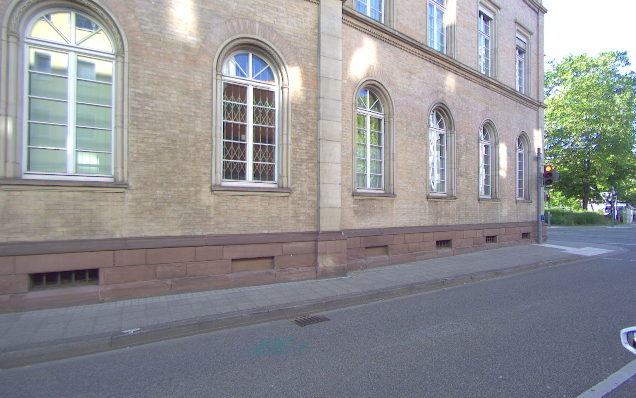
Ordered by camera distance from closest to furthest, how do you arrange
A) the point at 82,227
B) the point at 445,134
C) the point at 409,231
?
1. the point at 82,227
2. the point at 409,231
3. the point at 445,134

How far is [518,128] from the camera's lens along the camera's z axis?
13.6 metres

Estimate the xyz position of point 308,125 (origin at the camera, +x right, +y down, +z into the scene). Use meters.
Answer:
(-0.26, -1.53, 6.88)

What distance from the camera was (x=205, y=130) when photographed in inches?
233

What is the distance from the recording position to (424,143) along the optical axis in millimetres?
9619

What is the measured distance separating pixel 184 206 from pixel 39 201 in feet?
6.48

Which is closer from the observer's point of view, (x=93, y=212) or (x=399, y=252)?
(x=93, y=212)

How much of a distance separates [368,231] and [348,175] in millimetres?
1447

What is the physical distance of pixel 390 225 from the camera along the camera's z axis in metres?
8.66

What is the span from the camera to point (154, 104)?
5.55 meters

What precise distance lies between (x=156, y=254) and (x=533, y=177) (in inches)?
603

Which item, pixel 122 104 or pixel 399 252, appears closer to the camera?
pixel 122 104

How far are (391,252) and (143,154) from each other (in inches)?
240

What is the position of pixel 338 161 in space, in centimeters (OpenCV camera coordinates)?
(39, -84, 717)

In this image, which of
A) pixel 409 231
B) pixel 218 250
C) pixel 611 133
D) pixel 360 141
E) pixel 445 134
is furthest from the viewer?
pixel 611 133

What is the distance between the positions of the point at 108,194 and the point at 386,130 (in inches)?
256

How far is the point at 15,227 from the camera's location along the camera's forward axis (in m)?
4.68

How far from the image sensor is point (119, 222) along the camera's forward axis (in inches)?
208

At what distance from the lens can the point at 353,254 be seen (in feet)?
25.5

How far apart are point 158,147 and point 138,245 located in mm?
1614

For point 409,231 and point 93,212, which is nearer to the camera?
point 93,212

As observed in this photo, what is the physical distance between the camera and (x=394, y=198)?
8829mm

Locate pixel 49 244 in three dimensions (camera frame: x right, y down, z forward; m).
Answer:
(-4.03, 0.61, 4.85)
